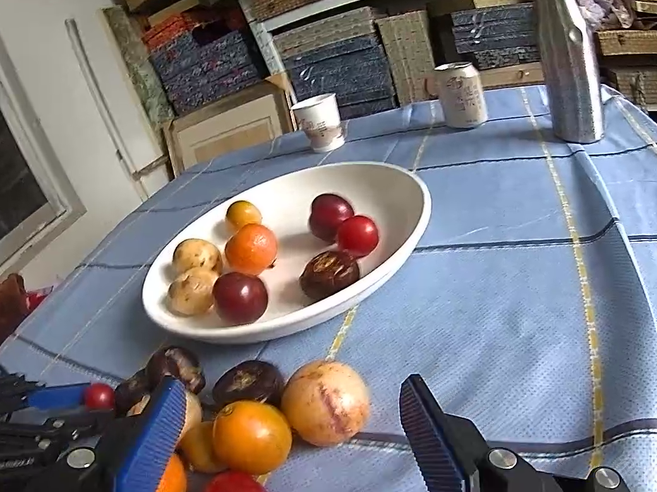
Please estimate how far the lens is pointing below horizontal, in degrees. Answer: 28 degrees.
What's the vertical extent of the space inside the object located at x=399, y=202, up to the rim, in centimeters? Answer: 2.9 cm.
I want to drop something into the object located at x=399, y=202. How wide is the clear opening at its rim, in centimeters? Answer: 24.7 cm.
